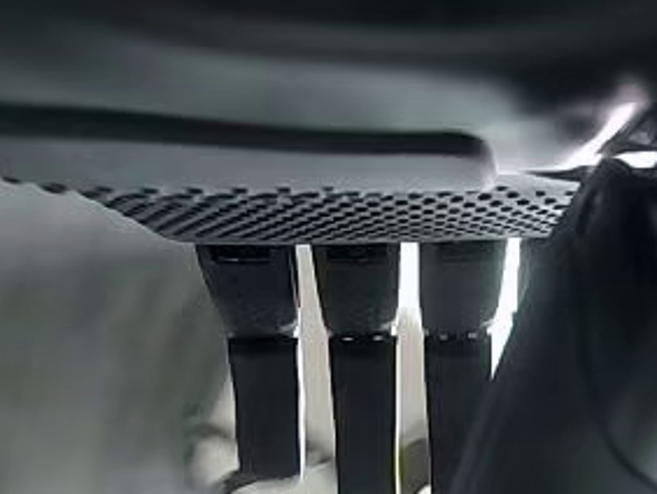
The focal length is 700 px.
the spot at pixel (564,273) or the spot at pixel (502,250) farther away	The spot at pixel (502,250)
the spot at pixel (341,269) or the spot at pixel (590,245) farther away	The spot at pixel (341,269)
the spot at pixel (544,229) or the spot at pixel (539,355) farther away	The spot at pixel (544,229)
viewer distance to the spot at pixel (366,371)	17.5 cm
line length the spot at pixel (539,355) to the spot at pixel (544,229)	5.5 cm
